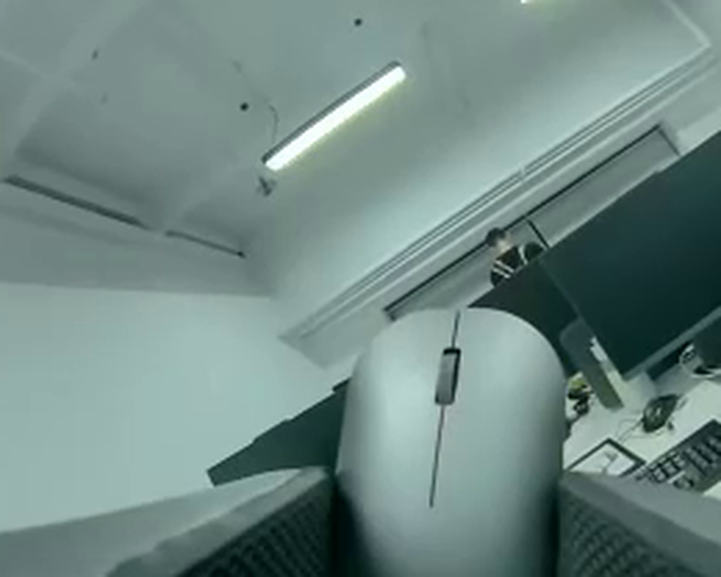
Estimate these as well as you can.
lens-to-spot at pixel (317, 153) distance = 3.84 meters
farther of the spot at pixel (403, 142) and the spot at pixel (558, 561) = The spot at pixel (403, 142)
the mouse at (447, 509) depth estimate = 0.10 meters
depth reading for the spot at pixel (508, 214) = 3.74 meters
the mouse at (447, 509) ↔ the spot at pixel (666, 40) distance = 4.93 meters
